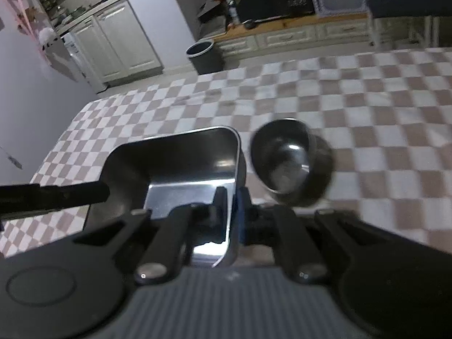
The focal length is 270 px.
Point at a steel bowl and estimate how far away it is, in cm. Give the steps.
Position in the image: (291, 160)
Edge pixels: (259, 129), (322, 192)
Apparent size = √((322 - 259)² + (192 - 129)²) = 89 px
Physical size ≈ 11.3 cm
Depth = focal length × physical size / apparent size = 270 × 11.3 / 89 = 34.3 cm
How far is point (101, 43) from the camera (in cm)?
239.5
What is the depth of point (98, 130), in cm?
60.9
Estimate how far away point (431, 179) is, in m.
0.255
